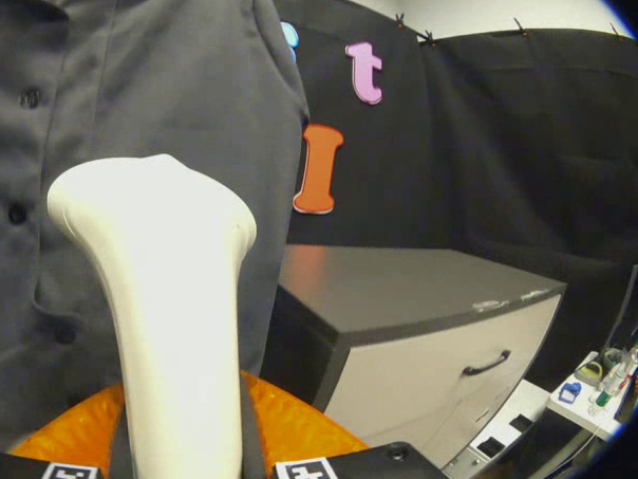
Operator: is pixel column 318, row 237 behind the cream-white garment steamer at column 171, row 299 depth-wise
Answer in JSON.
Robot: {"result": true}
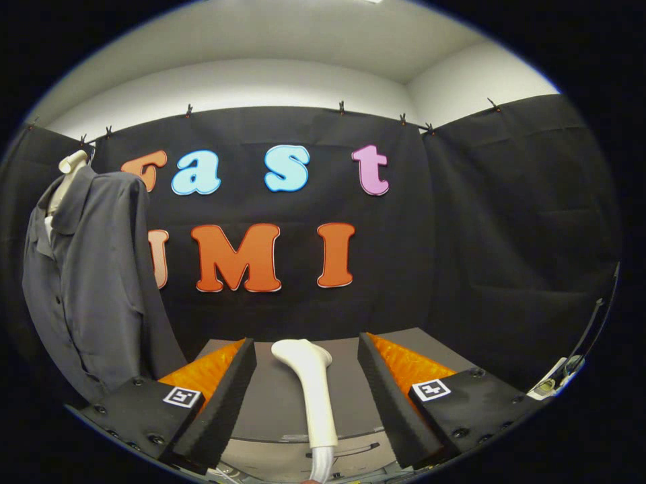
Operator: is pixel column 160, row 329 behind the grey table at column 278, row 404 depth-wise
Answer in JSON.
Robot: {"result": true}
